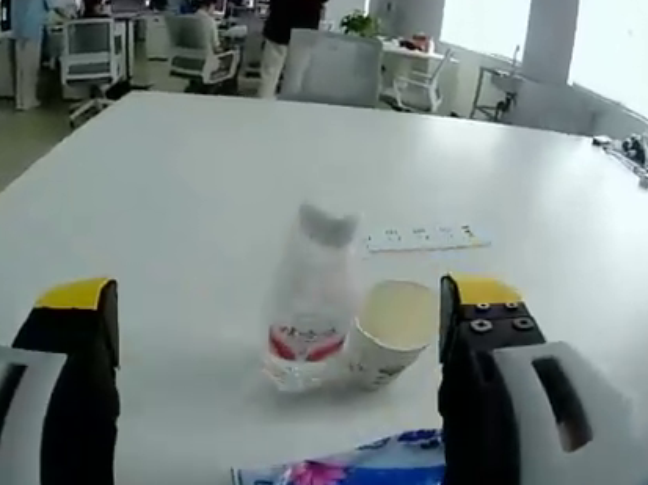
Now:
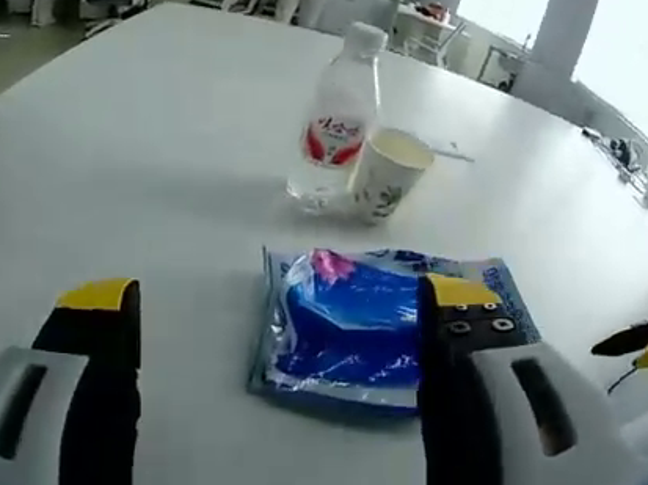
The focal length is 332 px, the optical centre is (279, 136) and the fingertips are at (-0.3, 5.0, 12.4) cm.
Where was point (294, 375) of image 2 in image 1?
out of view
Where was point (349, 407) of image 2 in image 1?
out of view
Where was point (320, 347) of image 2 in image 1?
out of view
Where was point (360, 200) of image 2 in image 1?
[355, 370]
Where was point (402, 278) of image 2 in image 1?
[407, 471]
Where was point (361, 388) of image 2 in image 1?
out of view
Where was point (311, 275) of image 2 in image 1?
out of view
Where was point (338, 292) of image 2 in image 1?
out of view
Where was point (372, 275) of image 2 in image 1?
[368, 475]
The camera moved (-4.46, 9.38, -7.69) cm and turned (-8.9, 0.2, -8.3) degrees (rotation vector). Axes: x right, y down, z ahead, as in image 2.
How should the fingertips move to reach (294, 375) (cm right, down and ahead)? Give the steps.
In image 1: out of view, so can't triangulate
Depth by eye ≈ 15.5 cm
Right of the camera ≈ 0.8 cm
Down from the camera ≈ 13.8 cm
From the fingertips = (right, down, depth) − fingertips = (0.8, 13.8, 15.5) − (-0.3, 5.0, 12.4) = (1.1, 8.8, 3.1) cm
Between the fingers? no
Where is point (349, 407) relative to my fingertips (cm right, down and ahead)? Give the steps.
In image 1: out of view, so can't triangulate
Depth by eye ≈ 14.3 cm
Right of the camera ≈ 4.1 cm
Down from the camera ≈ 15.9 cm
From the fingertips = (right, down, depth) − fingertips = (4.1, 15.9, 14.3) − (-0.3, 5.0, 12.4) = (4.4, 10.9, 1.9) cm
Between the fingers? no
